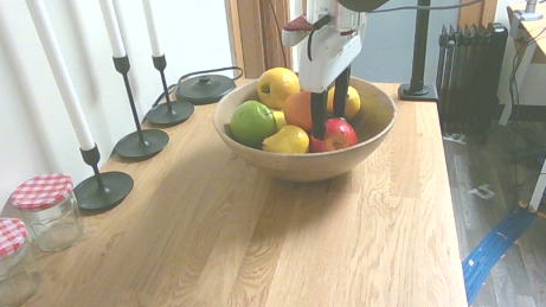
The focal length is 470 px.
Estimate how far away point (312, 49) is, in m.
0.624
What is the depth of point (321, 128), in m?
0.730
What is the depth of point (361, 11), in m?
0.551
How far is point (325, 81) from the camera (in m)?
0.653
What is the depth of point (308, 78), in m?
0.644
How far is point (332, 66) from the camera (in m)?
0.670
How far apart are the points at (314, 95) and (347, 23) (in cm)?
11.5
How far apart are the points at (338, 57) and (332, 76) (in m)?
0.031
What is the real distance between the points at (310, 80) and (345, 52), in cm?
10.3
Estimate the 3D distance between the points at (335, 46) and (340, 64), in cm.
3.8
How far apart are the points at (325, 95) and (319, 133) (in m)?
0.075
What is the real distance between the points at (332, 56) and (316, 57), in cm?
4.3
